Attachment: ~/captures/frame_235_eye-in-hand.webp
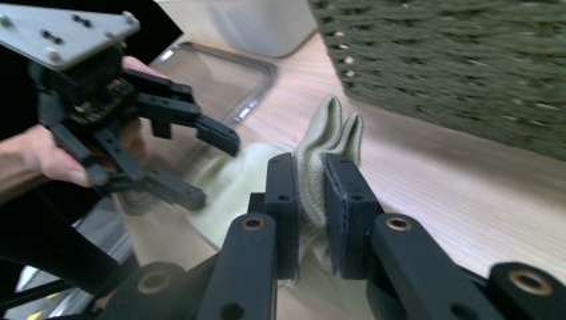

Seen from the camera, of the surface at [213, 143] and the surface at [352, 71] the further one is the surface at [213, 143].
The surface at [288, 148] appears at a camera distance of 222 mm.
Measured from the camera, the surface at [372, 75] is 182 mm away.
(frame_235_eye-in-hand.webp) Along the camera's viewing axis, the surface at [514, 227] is 126 mm out.
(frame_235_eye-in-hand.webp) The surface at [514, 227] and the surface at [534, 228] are 7 mm apart.
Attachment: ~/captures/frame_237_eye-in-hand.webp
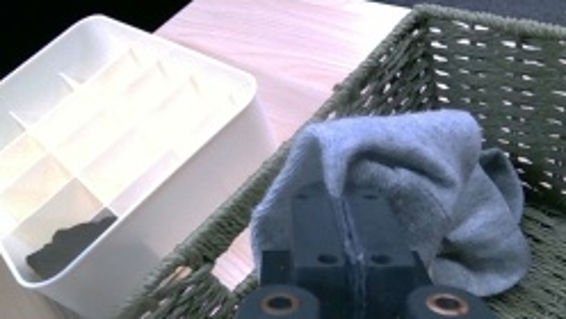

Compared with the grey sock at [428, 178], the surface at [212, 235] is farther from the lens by 69 mm.
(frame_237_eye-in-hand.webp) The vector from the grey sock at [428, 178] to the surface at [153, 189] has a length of 201 mm.
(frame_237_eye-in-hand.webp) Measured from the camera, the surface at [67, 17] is 1275 mm away.
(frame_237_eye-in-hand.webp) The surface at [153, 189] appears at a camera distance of 303 mm.
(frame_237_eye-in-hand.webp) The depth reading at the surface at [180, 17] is 631 mm.
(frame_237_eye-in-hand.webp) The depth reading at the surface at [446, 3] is 1570 mm.
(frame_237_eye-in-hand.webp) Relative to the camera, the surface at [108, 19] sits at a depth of 498 mm.
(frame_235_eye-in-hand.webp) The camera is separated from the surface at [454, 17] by 118 mm.
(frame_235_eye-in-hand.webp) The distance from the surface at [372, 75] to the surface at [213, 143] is 135 mm.
